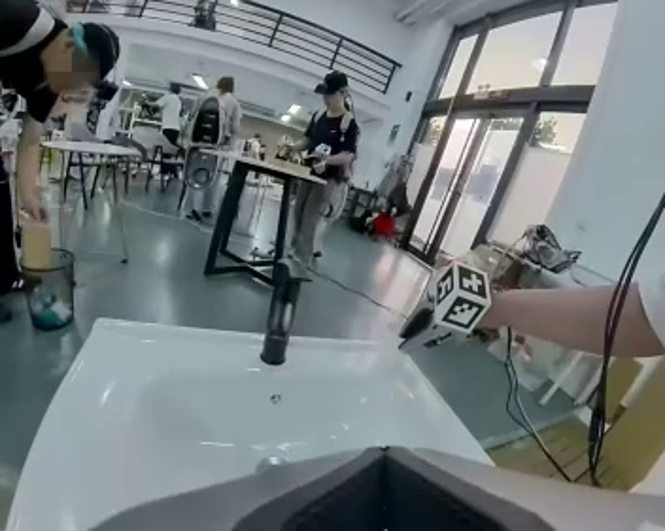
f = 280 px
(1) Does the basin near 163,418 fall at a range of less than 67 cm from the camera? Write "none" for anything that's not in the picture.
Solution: Yes.
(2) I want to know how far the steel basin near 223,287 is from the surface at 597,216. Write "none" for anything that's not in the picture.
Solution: none
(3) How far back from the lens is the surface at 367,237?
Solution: I'd estimate 402.6 cm.
